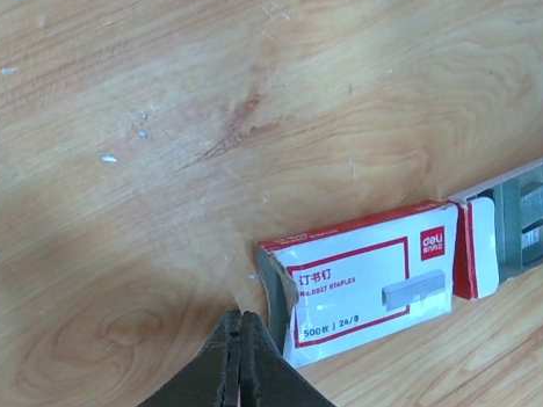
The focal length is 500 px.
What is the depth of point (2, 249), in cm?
12.2
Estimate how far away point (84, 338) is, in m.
0.14
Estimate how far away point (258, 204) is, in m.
0.15
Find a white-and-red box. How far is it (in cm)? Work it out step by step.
Location: (355, 274)
Edge pixels: (351, 220), (380, 336)
Size in pixels = √((380 − 351)² + (336 − 220)²) = 120 px
True size ≈ 4.0 cm
Distance = focal length × true size ÷ size in pixels = 500 × 4.0 ÷ 120 = 16.7 cm
